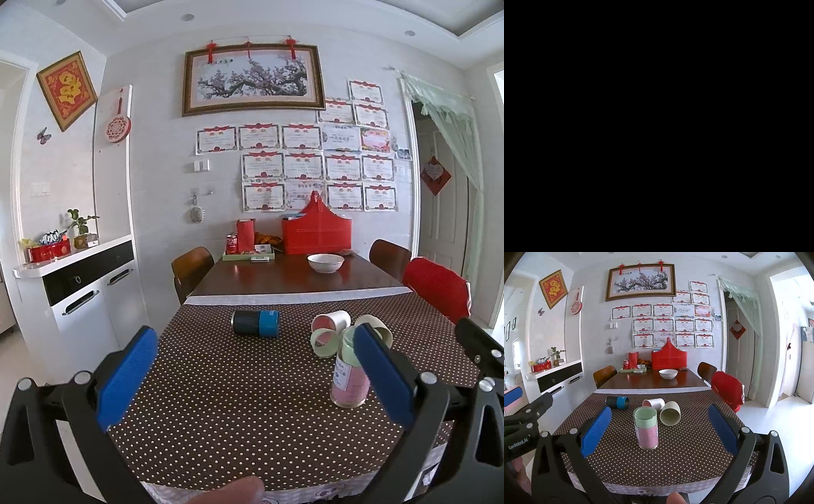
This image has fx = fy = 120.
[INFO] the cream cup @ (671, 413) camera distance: 49.6 cm.
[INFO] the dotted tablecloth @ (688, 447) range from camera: 33.1 cm.
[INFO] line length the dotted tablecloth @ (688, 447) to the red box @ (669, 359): 115.6 cm.
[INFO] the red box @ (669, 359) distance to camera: 141.3 cm.
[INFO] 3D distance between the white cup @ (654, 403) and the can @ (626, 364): 101.9 cm.
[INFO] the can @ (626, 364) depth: 144.3 cm.
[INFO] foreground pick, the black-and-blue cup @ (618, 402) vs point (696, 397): The black-and-blue cup @ (618, 402).
